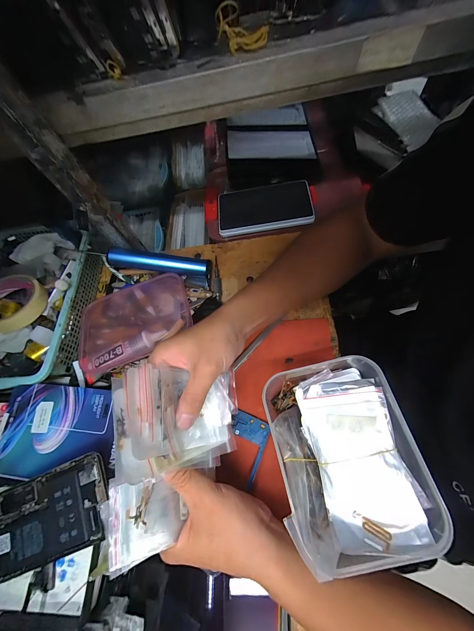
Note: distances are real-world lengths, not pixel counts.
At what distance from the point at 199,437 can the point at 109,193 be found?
23.84 inches

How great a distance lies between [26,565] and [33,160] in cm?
40.0

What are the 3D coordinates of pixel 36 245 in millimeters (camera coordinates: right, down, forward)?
(-344, -121, 405)

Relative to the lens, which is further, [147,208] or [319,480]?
[147,208]

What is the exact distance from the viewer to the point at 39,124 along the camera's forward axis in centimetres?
22.7

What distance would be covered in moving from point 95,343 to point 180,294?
0.152 m

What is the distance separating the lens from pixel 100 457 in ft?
0.784

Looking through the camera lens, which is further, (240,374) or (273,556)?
(240,374)

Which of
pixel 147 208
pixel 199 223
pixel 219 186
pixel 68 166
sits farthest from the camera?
pixel 147 208

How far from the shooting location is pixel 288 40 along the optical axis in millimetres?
205

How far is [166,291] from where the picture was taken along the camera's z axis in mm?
388

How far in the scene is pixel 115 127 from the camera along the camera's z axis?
24.9 cm

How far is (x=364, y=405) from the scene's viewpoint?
248 mm

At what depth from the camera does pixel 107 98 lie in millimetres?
225

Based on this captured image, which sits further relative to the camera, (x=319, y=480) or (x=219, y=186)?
(x=219, y=186)

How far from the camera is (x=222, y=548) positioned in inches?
7.53

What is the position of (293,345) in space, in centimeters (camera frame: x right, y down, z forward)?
(8.1, 4.3, 33.8)

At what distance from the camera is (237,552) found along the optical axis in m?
0.191

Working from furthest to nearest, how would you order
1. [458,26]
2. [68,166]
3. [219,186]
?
[219,186] → [68,166] → [458,26]

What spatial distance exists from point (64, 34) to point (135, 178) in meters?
0.496

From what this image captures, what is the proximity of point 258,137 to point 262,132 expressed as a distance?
0.033 feet

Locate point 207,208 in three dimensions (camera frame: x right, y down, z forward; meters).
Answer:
(-0.061, -0.225, 0.493)

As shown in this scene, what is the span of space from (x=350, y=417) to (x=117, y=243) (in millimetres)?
392
